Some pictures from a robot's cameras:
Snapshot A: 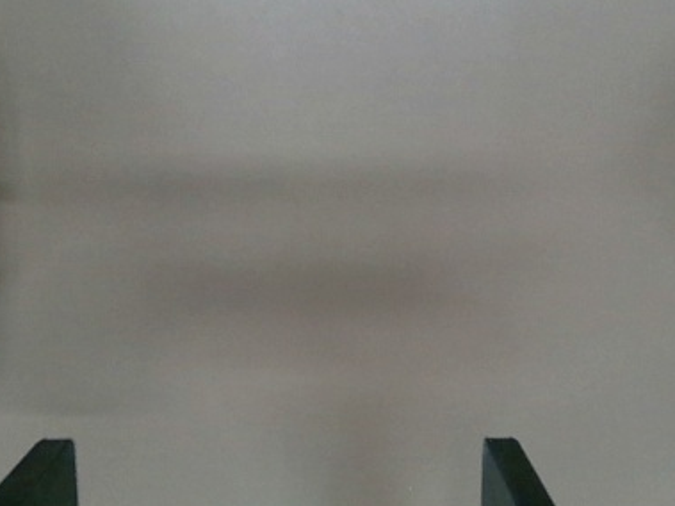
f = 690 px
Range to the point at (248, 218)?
Depth: 600 mm.
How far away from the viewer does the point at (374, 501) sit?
The point at (374, 501) sits about 695 mm away.
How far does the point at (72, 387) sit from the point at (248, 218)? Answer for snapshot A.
Approximately 238 mm.
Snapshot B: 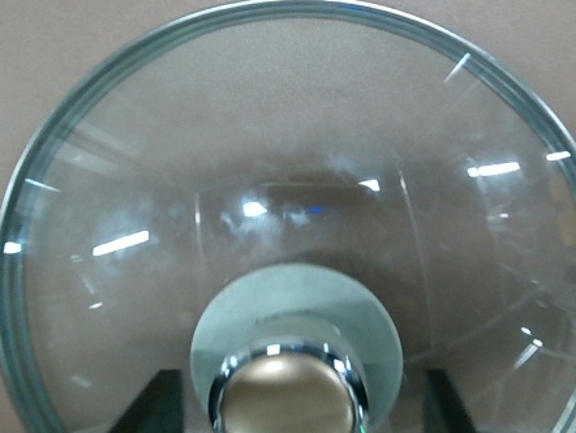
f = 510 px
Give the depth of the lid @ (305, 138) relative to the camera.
188 mm.
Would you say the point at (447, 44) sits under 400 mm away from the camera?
yes
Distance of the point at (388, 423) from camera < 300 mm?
yes
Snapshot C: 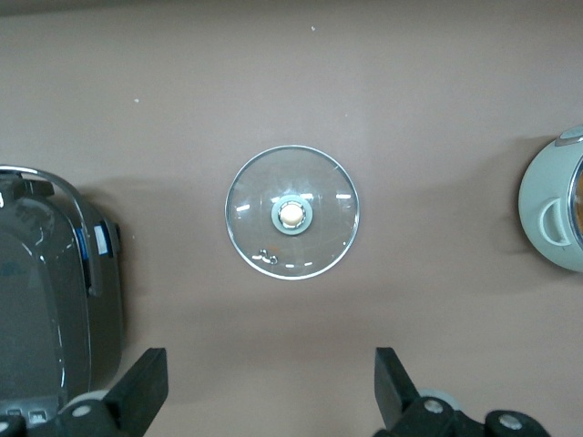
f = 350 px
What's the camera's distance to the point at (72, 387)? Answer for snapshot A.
654 mm.
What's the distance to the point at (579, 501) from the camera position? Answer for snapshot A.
Roughly 696 mm.
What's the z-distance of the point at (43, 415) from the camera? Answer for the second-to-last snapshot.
218 mm from the camera.
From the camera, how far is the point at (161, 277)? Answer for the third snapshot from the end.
Roughly 618 mm from the viewpoint.
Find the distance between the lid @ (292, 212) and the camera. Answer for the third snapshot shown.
About 586 mm from the camera.
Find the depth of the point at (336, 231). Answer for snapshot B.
It's 193 mm away.
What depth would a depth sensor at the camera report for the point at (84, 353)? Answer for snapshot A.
Around 642 mm.
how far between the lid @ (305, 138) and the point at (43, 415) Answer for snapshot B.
Around 155 mm.
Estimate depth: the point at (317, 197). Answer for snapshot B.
Roughly 192 mm.
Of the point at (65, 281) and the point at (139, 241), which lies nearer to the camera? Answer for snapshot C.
That would be the point at (65, 281).
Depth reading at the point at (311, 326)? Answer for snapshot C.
It's roughly 645 mm from the lens.
